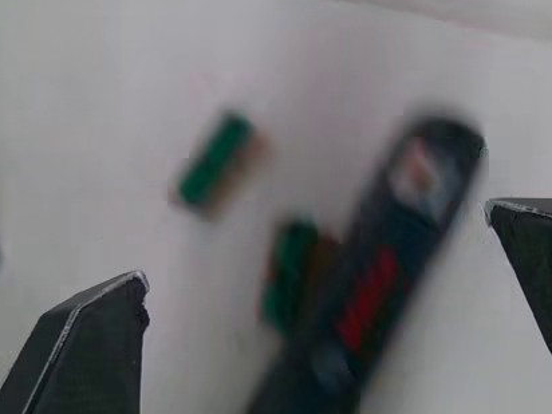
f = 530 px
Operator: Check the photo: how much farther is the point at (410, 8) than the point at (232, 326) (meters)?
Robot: About 0.04 metres.
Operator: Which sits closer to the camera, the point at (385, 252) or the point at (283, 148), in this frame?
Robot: It looks like the point at (385, 252) is nearer.
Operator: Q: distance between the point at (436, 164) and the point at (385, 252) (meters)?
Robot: Best guess: 0.04 metres.
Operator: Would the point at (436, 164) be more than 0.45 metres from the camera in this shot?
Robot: no
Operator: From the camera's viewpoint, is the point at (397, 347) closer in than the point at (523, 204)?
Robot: no
